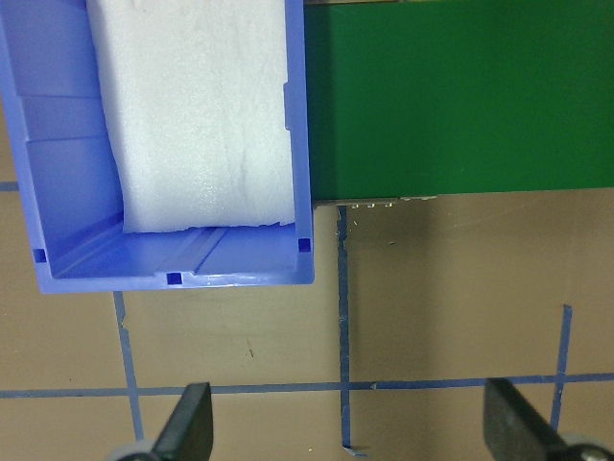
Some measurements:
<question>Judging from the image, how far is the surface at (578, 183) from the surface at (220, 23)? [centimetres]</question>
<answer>About 32.7 centimetres, straight-line.</answer>
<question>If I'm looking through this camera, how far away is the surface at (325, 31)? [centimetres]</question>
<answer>33.9 centimetres, roughly.</answer>
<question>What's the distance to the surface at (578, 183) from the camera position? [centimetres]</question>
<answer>Its depth is about 36.6 centimetres.</answer>
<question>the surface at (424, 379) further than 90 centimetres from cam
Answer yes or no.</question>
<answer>no</answer>
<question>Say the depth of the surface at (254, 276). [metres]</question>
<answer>Roughly 0.319 metres.</answer>
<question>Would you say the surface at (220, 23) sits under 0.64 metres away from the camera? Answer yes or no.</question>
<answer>yes</answer>
